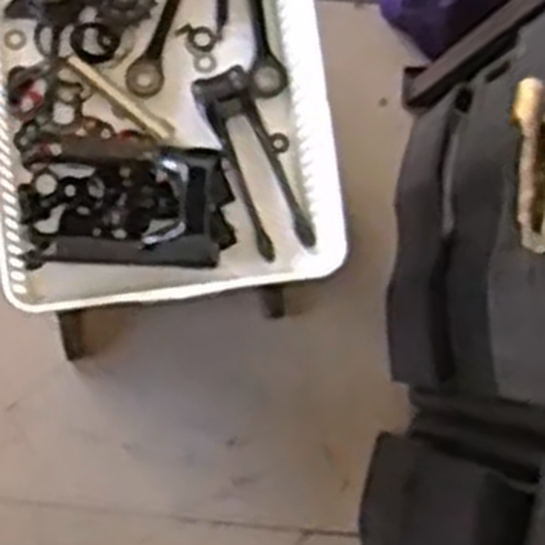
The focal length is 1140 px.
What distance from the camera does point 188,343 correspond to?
1.303m

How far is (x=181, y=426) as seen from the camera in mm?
1312

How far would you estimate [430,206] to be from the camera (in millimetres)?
1231

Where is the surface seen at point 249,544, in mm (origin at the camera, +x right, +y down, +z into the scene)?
(-28, 292, 1291)

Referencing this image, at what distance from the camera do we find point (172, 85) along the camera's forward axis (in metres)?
0.897

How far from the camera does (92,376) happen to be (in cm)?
128.8

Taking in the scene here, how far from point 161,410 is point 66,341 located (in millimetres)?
133

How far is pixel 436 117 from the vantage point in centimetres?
124.3

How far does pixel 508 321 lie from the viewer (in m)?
0.881

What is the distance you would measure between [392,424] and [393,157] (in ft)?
0.998

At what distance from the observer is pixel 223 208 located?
0.894 metres

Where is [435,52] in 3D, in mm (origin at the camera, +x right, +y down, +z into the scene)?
(180, -244, 1282)

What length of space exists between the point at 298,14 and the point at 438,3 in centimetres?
38.9

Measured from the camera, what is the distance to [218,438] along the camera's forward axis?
1315 millimetres

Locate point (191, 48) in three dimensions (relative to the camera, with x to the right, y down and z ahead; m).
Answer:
(-0.064, -0.180, 0.905)
